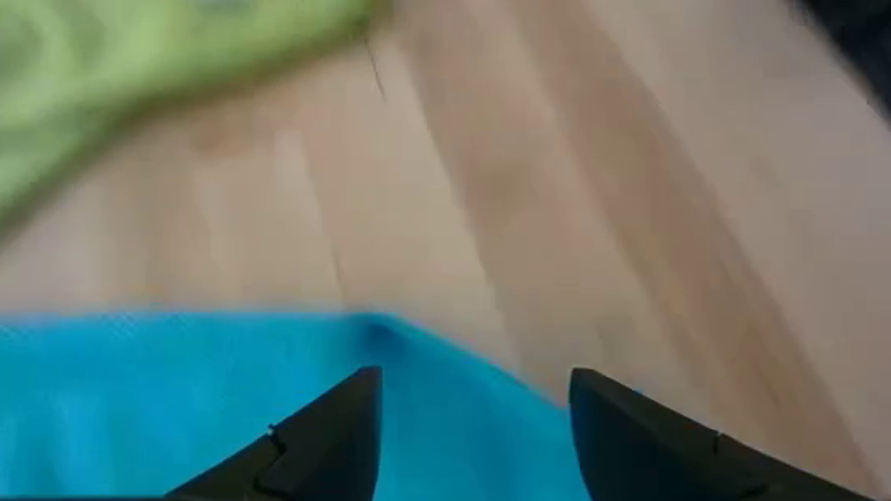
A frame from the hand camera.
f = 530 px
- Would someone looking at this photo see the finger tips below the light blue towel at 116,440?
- no
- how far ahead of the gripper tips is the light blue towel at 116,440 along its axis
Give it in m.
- about 0.042 meters
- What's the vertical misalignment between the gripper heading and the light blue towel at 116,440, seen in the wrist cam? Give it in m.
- down: 0.043 meters
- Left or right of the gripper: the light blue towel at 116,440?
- left
